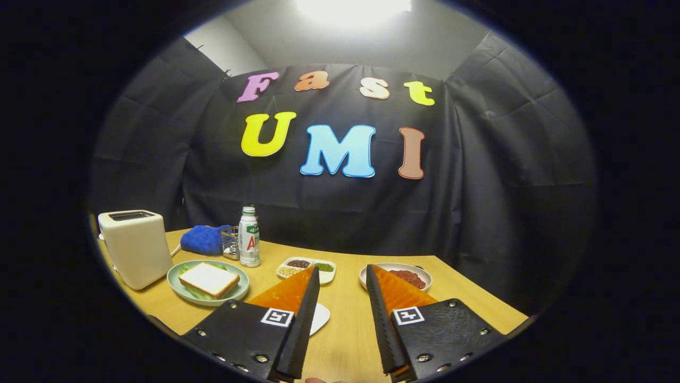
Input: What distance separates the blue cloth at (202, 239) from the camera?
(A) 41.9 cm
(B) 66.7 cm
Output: A
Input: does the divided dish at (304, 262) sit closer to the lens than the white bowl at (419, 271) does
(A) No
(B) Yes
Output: A
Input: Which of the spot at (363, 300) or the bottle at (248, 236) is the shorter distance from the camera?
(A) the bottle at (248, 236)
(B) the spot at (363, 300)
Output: B
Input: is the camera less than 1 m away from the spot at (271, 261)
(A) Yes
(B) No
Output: A
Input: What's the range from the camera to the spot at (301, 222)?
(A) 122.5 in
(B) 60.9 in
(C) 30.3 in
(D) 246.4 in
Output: C
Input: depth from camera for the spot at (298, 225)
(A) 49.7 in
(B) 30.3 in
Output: B
